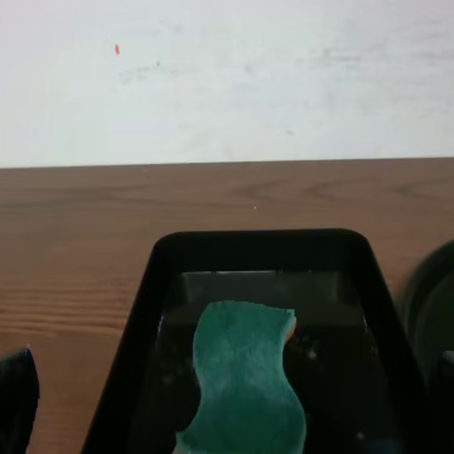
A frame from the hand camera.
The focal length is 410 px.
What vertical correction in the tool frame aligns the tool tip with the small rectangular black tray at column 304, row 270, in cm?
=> 13.0 down
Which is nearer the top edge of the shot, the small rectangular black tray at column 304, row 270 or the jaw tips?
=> the small rectangular black tray at column 304, row 270
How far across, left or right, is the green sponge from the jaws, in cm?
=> 0.9 to the right
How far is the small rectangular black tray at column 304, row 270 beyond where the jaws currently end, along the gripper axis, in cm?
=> 25.2
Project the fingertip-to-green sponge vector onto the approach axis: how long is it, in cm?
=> 8.5
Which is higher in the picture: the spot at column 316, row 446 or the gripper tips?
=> the gripper tips
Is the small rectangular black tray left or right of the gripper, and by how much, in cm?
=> 6.5 to the right
